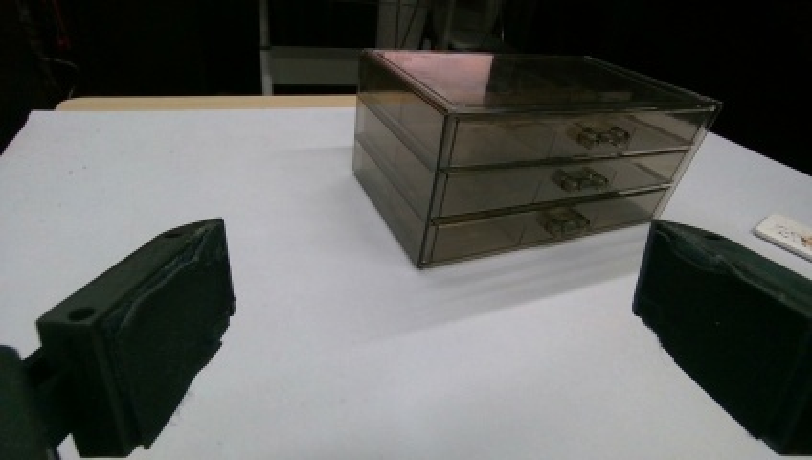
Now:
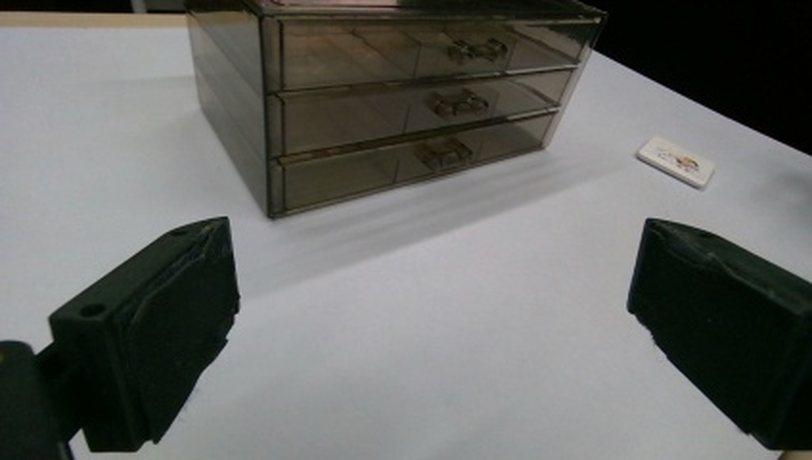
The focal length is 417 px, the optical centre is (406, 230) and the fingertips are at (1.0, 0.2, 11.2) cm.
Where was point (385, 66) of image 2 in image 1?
[525, 149]
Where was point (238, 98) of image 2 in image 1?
[398, 169]
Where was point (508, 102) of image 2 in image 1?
[624, 179]
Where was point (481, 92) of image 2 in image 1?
[601, 170]
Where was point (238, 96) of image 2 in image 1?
[398, 168]
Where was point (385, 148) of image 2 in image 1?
[516, 215]
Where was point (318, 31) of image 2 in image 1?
[481, 124]
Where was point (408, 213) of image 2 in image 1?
[533, 272]
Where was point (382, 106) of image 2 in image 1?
[518, 180]
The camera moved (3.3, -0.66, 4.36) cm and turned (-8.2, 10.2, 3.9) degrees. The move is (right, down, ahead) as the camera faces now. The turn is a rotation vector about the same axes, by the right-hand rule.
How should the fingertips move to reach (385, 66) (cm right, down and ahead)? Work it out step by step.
Match in image 1: (525, 149)
Lens distortion: small
Without the rotation = (525, 149) rotated by (8.2, -10.2, -3.9) degrees = (443, 83)
Shift in x = 443 − 385 = 58 px
Pixels from centre = 443 − 406 = 37 px
Depth = (focal length × move right − pixels from centre × move ahead) / shift = (417 × 3.3 − 37 × 4.36) / 58 = (1376.1 − 161.32) / 58 = 1214.78 / 58 = 20.9 cm
Right of the camera = (x − centre x) × depth / focal length = (385 − 406) × 20.9 / 417 = -1.1 cm
Down from the camera = (y − centre y) × depth / focal length = (66 − 230) × 20.9 / 417 = -8.2 cm
From the fingertips = (right, down, depth) − fingertips = (-1.1, -8.2, 20.9) − (1.0, 0.2, 11.2) = (-2.1, -8.4, 9.7) cm
Would the fingertips close on that exact spot? no
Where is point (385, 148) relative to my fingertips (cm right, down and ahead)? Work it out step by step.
Match in image 1: (516, 215)
Lens distortion: small
Without the rotation = (516, 215) rotated by (8.2, -10.2, -3.9) degrees = (437, 151)
Shift in x = 437 − 385 = 52 px
Pixels from centre = 437 − 406 = 31 px
Depth = (focal length × move right − pixels from centre × move ahead) / shift = (417 × 3.3 − 31 × 4.36) / 52 = (1376.1 − 135.16) / 52 = 1240.94 / 52 = 23.9 cm
Right of the camera = (x − centre x) × depth / focal length = (385 − 406) × 23.9 / 417 = -1.2 cm
Down from the camera = (y − centre y) × depth / focal length = (148 − 230) × 23.9 / 417 = -4.7 cm
From the fingertips = (right, down, depth) − fingertips = (-1.2, -4.7, 23.9) − (1.0, 0.2, 11.2) = (-2.2, -4.9, 12.7) cm
Would the fingertips close on that exact spot? no
